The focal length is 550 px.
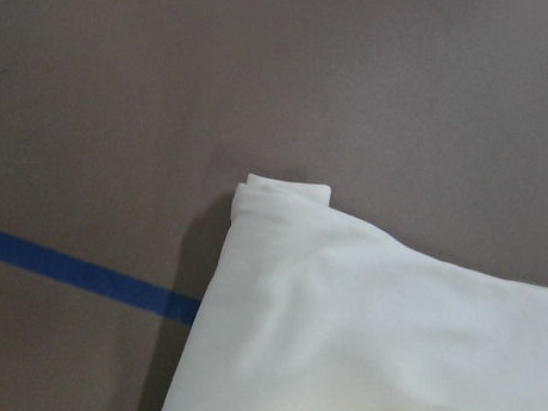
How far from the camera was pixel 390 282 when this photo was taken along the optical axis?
227mm

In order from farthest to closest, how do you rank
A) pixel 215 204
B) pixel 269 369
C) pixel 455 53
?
1. pixel 455 53
2. pixel 215 204
3. pixel 269 369

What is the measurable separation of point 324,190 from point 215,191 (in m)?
0.045

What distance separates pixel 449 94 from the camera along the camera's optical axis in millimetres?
269

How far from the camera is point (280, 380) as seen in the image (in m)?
0.206

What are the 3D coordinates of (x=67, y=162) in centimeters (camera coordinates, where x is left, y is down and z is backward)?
(8.2, -1.7, -21.3)

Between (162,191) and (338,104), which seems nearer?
(162,191)

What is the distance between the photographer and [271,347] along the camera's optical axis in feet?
0.678

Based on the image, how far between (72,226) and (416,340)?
0.468ft

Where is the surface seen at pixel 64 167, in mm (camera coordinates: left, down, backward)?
(82, -15, -213)

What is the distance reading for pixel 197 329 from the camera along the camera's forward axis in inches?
8.11

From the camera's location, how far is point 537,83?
28.5 centimetres

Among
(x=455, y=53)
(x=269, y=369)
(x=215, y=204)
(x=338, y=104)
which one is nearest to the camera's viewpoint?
(x=269, y=369)

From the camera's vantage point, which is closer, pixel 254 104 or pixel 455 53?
pixel 254 104

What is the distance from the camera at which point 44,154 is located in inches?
8.32

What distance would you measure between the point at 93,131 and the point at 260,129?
70 millimetres

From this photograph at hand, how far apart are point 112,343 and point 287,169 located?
0.100 m

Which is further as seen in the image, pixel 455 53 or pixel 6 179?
pixel 455 53

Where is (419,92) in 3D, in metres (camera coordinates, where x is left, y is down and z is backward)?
(-0.068, -0.053, -0.264)

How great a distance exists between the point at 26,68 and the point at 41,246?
7.3cm

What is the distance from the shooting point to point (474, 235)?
10.09 inches

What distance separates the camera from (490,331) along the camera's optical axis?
0.239m

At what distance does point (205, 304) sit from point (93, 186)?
6.4 cm
